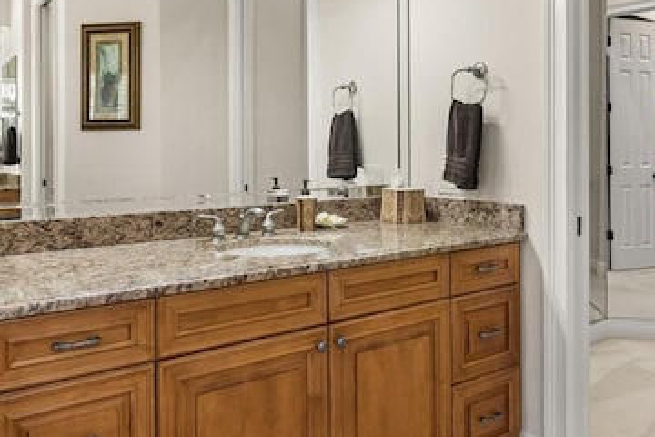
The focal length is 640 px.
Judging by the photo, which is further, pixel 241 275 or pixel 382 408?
pixel 382 408

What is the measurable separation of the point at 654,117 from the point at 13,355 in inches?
182

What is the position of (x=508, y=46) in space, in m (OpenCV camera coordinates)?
(0.67, -0.64, 2.34)

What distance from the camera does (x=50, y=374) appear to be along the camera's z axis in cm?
135

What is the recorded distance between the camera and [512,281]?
2.37m

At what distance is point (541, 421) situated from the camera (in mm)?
2397

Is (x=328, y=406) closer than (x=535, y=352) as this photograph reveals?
Yes

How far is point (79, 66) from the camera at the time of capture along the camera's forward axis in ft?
6.60

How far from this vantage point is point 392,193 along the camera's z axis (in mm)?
2631

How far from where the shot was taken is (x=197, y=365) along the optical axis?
1563mm

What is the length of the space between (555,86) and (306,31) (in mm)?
1006

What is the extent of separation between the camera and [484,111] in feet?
8.07

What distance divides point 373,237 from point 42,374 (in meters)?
1.22

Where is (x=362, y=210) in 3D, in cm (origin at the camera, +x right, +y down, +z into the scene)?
(15, -4, 271)

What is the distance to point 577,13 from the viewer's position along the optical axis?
2184 millimetres

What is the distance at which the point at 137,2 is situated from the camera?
2091mm

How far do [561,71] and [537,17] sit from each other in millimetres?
219

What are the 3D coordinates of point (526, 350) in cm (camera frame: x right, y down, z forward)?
(72, 47, 243)

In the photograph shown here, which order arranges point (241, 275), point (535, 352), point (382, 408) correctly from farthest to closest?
point (535, 352), point (382, 408), point (241, 275)

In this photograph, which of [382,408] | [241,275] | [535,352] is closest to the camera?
[241,275]

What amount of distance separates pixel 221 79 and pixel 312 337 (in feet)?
3.44

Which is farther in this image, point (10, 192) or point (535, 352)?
point (535, 352)

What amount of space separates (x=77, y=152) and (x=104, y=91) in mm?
221
